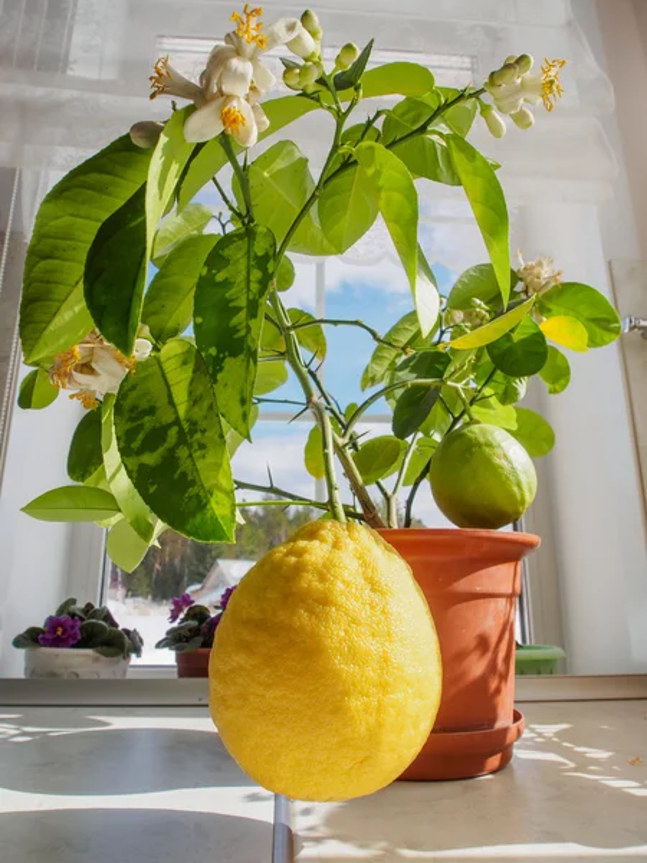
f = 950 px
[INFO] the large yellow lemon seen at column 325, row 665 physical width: 0.112 meters
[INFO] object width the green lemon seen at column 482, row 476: 0.067 meters
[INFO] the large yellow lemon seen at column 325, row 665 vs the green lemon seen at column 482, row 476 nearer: The large yellow lemon
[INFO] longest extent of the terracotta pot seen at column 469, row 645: 0.157 meters
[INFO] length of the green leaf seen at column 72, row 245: 0.125 meters
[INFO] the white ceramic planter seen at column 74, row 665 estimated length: 0.124 meters
